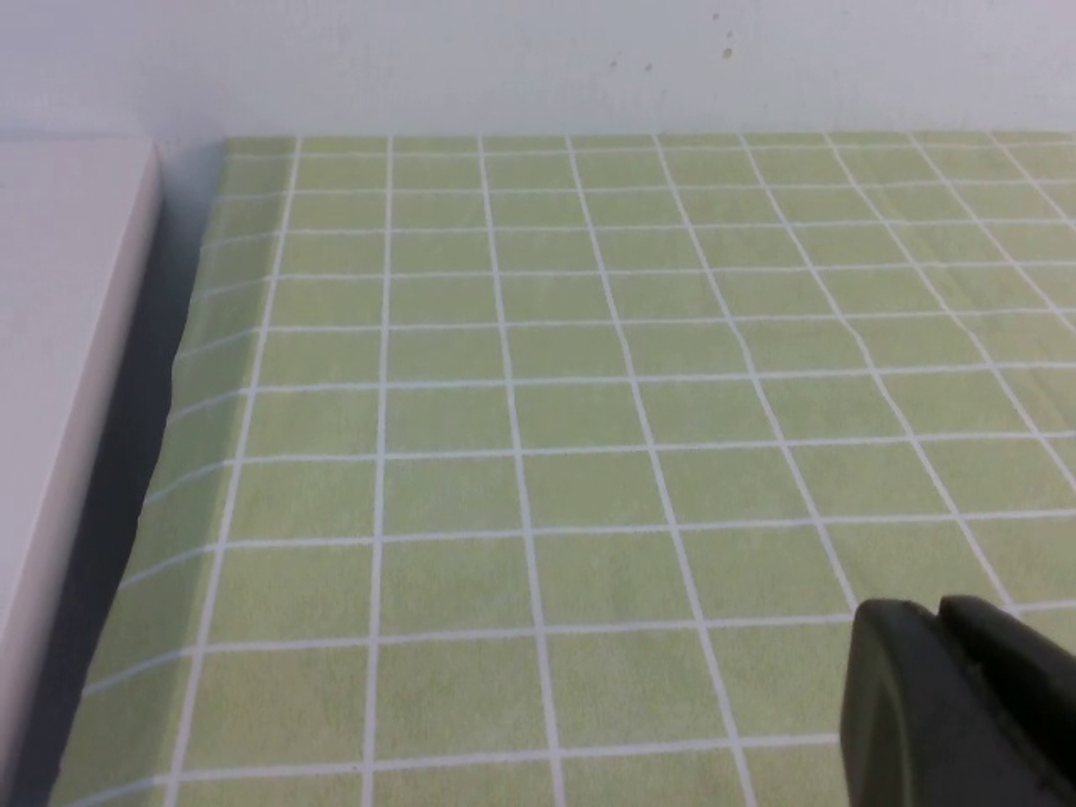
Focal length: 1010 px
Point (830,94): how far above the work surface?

2.1 centimeters.

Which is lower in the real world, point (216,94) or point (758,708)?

Point (758,708).

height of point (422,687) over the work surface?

0.0 centimeters.

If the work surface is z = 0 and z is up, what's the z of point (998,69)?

3.5 centimeters.

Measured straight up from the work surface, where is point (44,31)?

5.8 centimeters.

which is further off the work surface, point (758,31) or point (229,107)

Point (758,31).

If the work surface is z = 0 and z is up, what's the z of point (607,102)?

1.8 centimeters.

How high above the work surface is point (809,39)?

5.2 centimeters.

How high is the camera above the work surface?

24.0 centimeters.

